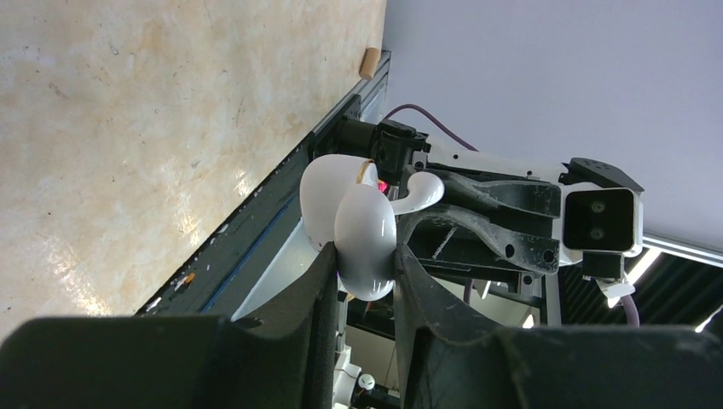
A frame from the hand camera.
As far as I can tell, the earbud @ [419, 190] is 154 millimeters from the camera.
Relative to the white charging case @ [358, 223], the point at [638, 108] is further back by 575 millimeters.
The depth of the point at [93, 295] is 234 millimeters.
Measured from the camera, the point at [282, 57] is 380 millimeters away.
The range from the camera to the point at [269, 265] is 480 millimeters.
